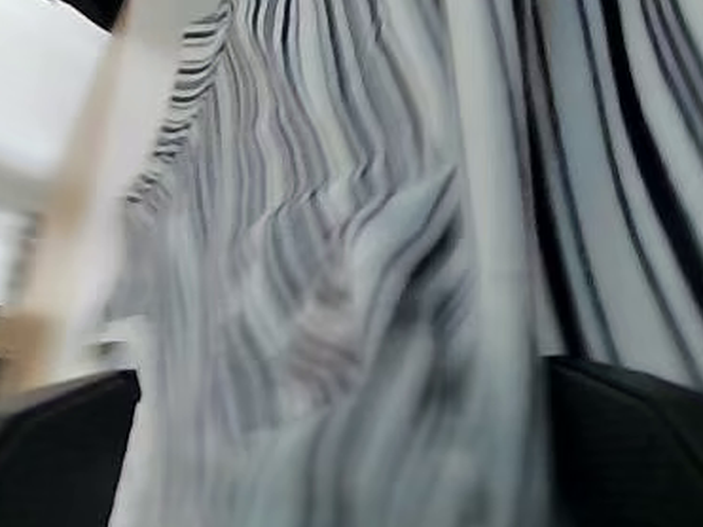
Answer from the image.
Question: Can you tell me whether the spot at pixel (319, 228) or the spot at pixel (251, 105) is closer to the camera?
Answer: spot at pixel (319, 228)

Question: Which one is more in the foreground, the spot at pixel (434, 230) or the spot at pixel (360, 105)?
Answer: spot at pixel (434, 230)

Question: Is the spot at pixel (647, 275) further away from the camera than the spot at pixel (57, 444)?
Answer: yep

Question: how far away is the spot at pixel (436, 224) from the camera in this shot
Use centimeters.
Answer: 12.1

